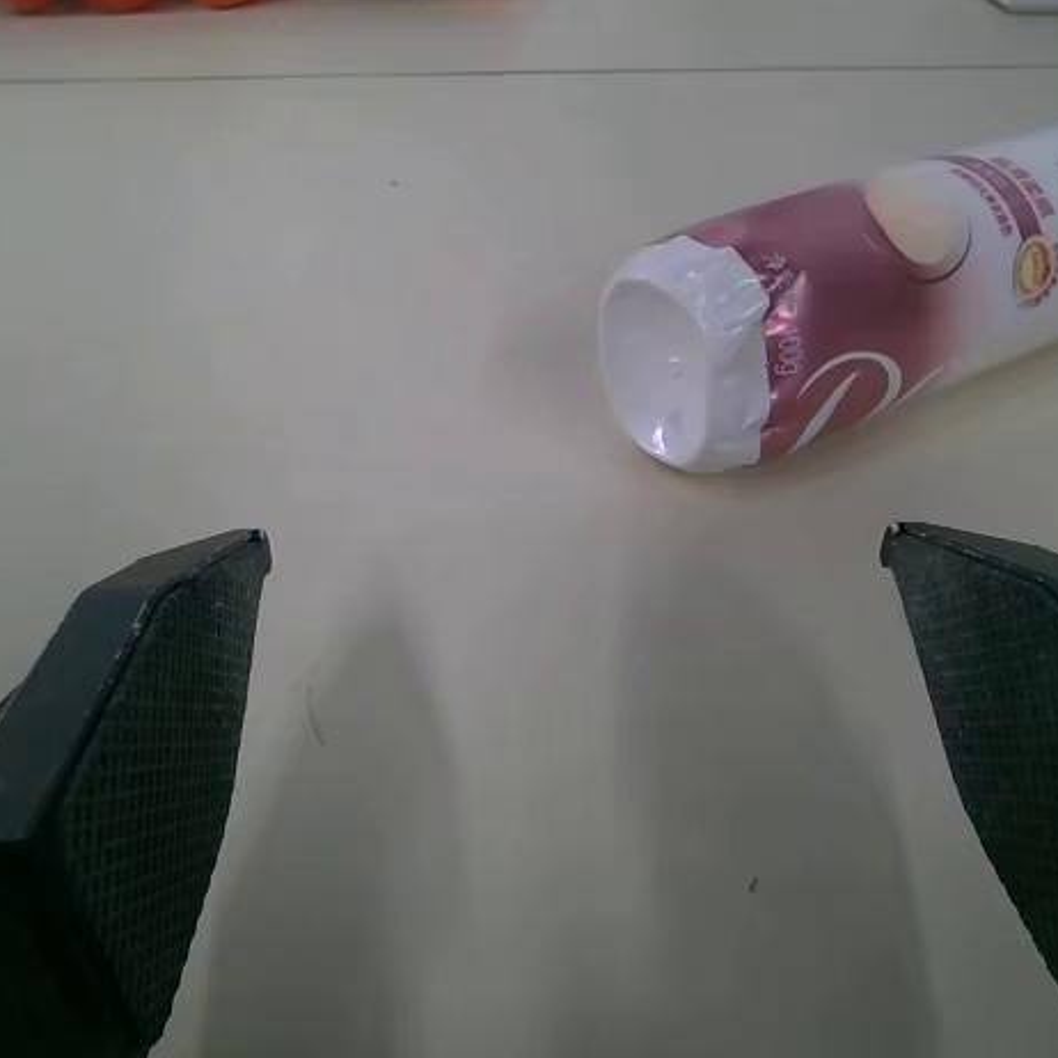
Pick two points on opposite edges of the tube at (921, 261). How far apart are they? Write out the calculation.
True size ≈ 3.9 cm
Edges: (890, 168), (961, 381)
Size in the image = √((961 - 890)² + (381 - 168)²) = 225 px
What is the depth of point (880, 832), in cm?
10.3
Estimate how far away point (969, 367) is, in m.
0.16
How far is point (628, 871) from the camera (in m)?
0.10
